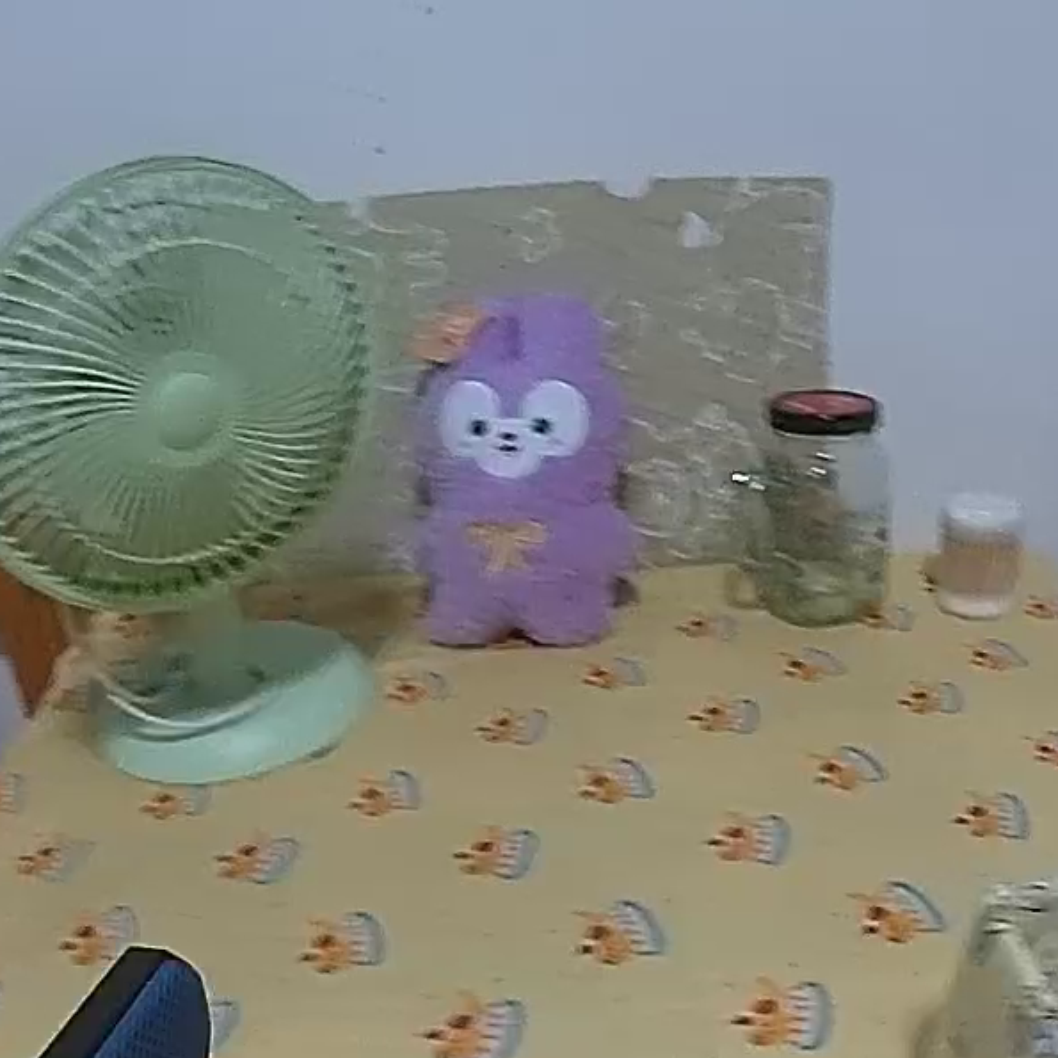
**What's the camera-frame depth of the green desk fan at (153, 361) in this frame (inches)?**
17.0 in

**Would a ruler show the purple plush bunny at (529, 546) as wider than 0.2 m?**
No

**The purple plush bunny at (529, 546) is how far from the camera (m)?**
0.669 m

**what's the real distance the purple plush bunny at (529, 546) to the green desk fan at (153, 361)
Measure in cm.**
28.3 cm

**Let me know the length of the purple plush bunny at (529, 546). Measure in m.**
0.226 m

